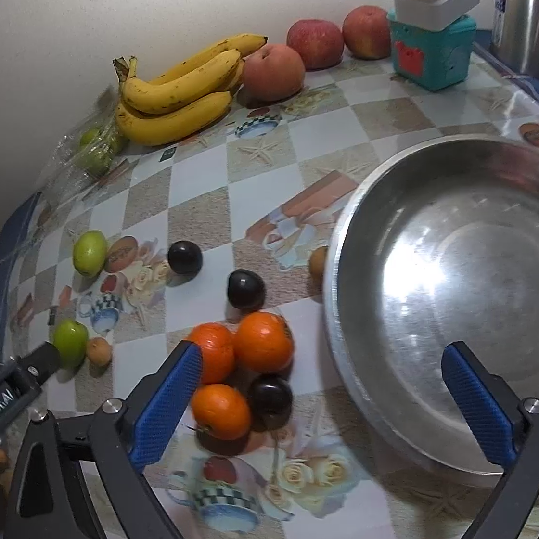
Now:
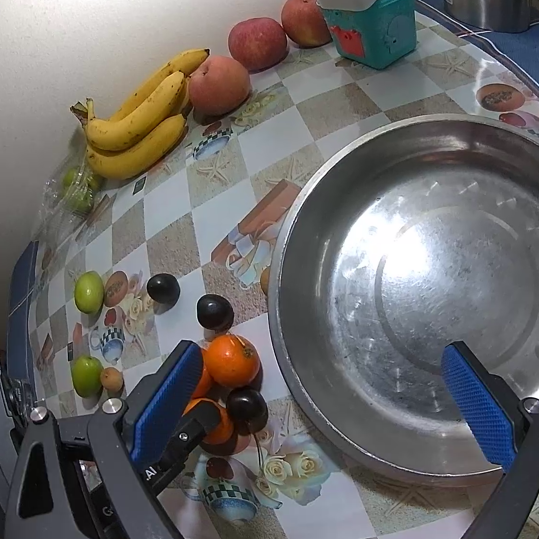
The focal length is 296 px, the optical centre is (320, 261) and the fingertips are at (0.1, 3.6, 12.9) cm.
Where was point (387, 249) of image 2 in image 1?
[437, 250]
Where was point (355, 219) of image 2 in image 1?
[410, 218]
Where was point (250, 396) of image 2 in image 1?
[279, 385]
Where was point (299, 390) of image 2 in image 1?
[352, 377]
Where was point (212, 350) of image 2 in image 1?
[246, 326]
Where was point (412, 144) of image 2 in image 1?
[467, 159]
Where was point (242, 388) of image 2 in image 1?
[270, 376]
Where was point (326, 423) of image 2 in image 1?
[377, 416]
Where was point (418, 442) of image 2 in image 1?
[461, 445]
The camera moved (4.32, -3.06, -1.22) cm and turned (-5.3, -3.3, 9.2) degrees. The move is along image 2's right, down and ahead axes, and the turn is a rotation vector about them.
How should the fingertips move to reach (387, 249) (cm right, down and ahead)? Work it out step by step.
Match in image 1: (437, 250)
Lens distortion: too large to triangulate
Estimated depth ≈ 19.9 cm
Right of the camera = (x - centre x) × depth / focal length = (387 - 320) × 19.9 / 296 = 4.5 cm
Down from the camera = (y - centre y) × depth / focal length = (249 - 261) × 19.9 / 296 = -0.8 cm
Offset = (right, down, depth) - fingertips = (4.5, -0.8, 19.9) - (0.1, 3.6, 12.9) = (4.4, -4.4, 7.0) cm
Between the fingers? no
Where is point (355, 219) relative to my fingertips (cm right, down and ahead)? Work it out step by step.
Match in image 1: (410, 218)
Lens distortion: small
Corrected for the turn = (410, 218) rotated by (5.3, 3.3, -9.2) degrees = (420, 173)
Disparity in x = 420 - 355 = 65 px
Pixels from centre = 420 - 320 = 100 px
Depth = (focal length × move right - pixels from centre × move ahead) / disparity = (296 × 4.32 - 100 × (-1.22)) / 65 = (1278.72 - (-122)) / 65 = 1400.72 / 65 = 21.5 cm
Right of the camera = (x - centre x) × depth / focal length = (355 - 320) × 21.5 / 296 = 2.5 cm
Down from the camera = (y - centre y) × depth / focal length = (219 - 261) × 21.5 / 296 = -3.1 cm
Offset = (right, down, depth) - fingertips = (2.5, -3.1, 21.5) - (0.1, 3.6, 12.9) = (2.4, -6.7, 8.6) cm
Between the fingers? no
